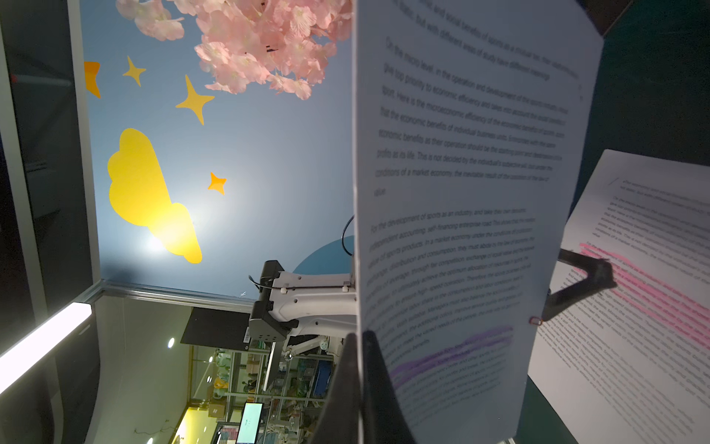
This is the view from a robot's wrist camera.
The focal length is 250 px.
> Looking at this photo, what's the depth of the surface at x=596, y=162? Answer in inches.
12.6 in.
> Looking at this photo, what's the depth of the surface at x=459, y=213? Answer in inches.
4.3 in.
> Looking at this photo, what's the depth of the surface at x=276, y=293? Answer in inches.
15.0 in.
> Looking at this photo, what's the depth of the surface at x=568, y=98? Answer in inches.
4.9 in.
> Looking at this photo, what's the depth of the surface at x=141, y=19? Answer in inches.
11.1 in.
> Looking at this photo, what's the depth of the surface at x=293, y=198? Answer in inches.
29.9 in.
